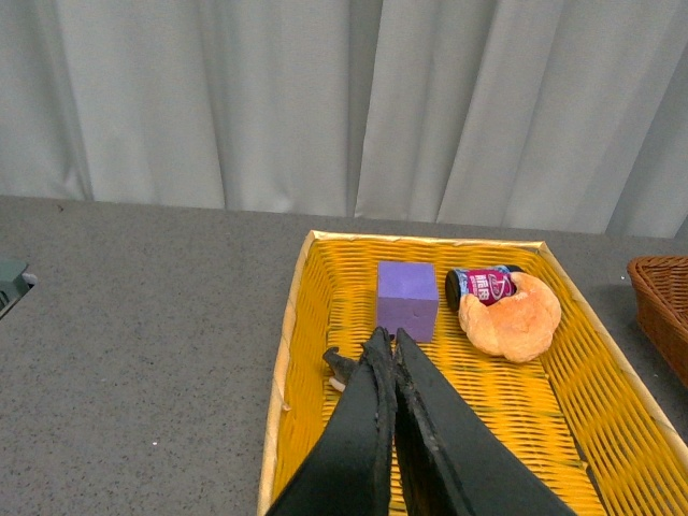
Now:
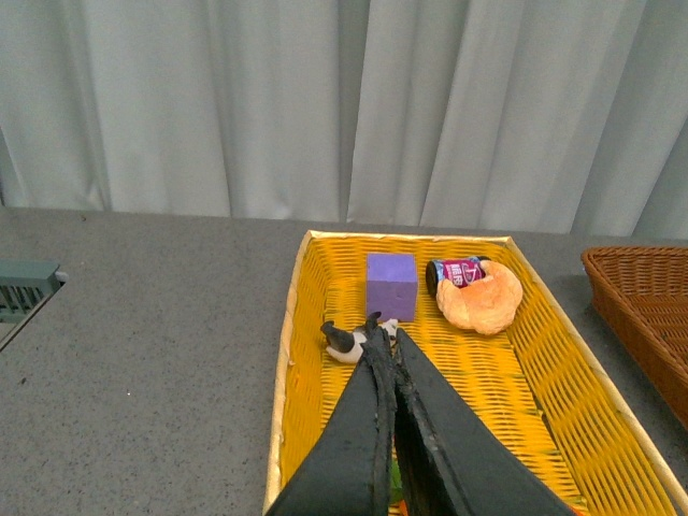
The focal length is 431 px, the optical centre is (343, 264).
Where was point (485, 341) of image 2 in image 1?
[515, 368]
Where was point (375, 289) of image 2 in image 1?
[388, 306]
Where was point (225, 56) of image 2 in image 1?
[217, 24]
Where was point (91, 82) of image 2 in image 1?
[63, 53]
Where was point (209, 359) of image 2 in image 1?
[191, 386]
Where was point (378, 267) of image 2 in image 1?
[392, 279]
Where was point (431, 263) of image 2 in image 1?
[452, 273]
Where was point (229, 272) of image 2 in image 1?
[220, 276]
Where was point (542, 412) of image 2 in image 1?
[586, 464]
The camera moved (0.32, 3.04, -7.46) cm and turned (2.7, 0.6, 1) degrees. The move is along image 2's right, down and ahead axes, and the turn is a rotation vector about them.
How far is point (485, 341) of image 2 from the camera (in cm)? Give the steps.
In image 1: (515, 368)
Lens distortion: small
Corrected for the turn = (515, 368) rotated by (-2.7, -0.6, -1) degrees = (514, 386)
Parallax in y = 386 − 341 = 45 px
Pixels from centre = 386 − 264 = 122 px
Depth = (focal length × move down − pixels from centre × move ahead) / parallax = (431 × 3.04 − 122 × (-7.46)) / 45 = (1310.24 − (-910.12)) / 45 = 2220.36 / 45 = 49.3 cm
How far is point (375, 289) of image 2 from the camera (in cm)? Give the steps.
In image 1: (388, 306)
Lens distortion: small
Corrected for the turn = (388, 306) rotated by (-2.7, -0.6, -1) degrees = (385, 326)
Parallax in y = 326 − 289 = 37 px
Pixels from centre = 326 − 264 = 62 px
Depth = (focal length × move down − pixels from centre × move ahead) / parallax = (431 × 3.04 − 62 × (-7.46)) / 37 = (1310.24 − (-462.52)) / 37 = 1772.76 / 37 = 47.9 cm
